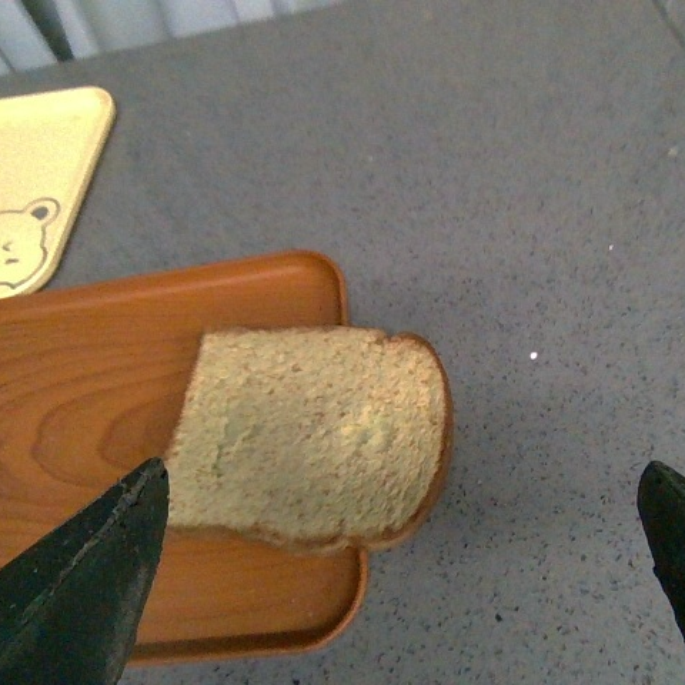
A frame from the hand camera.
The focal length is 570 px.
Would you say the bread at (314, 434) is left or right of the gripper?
left

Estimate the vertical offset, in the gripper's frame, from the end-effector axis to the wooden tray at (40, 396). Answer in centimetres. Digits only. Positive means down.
12

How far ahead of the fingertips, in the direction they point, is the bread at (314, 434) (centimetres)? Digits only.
13

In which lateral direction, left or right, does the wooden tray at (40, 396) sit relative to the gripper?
left

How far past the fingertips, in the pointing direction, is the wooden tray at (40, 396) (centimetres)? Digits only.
20

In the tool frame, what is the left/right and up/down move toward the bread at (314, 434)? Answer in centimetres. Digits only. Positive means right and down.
(-3, 10)

